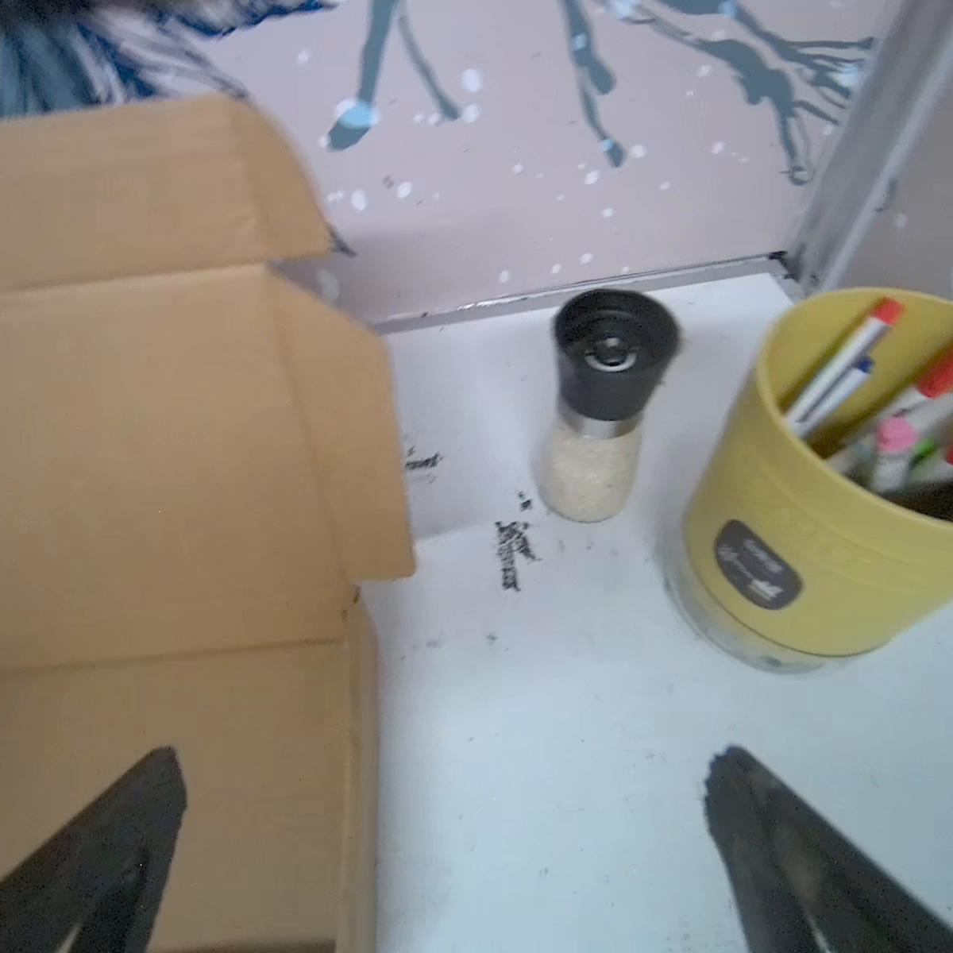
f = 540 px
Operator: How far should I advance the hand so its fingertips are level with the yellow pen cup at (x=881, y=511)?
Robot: around 85 millimetres
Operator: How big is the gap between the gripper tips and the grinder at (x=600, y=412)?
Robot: around 214 millimetres
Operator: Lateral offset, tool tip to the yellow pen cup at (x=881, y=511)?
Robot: right 142 millimetres
